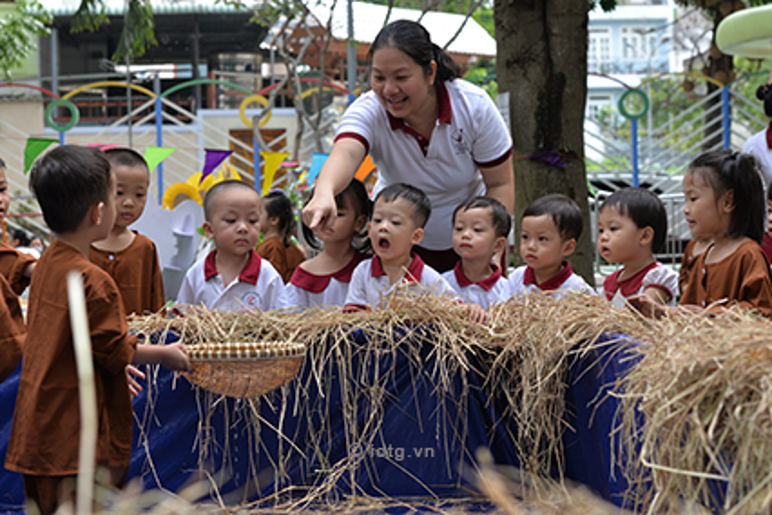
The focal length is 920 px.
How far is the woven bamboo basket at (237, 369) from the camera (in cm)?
275.0
